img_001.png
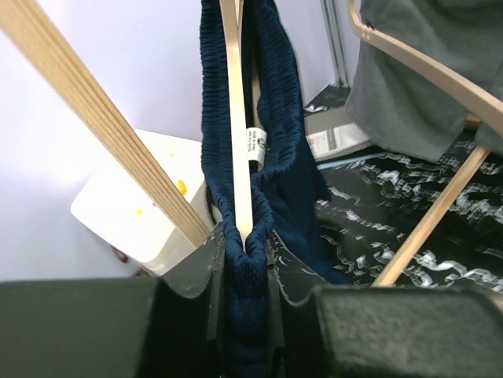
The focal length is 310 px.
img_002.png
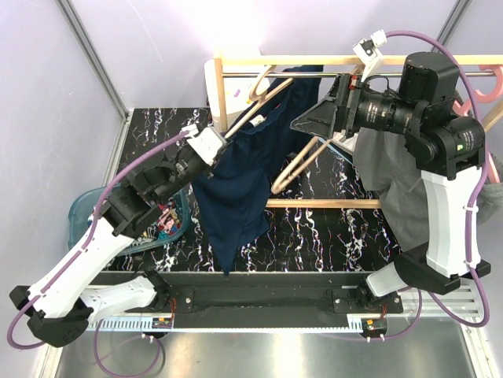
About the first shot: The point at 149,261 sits 0.405 m from the camera.
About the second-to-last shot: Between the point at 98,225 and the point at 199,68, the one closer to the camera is the point at 98,225.
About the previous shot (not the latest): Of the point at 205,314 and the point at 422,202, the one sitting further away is the point at 422,202.
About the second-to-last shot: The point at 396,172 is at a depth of 0.653 m.
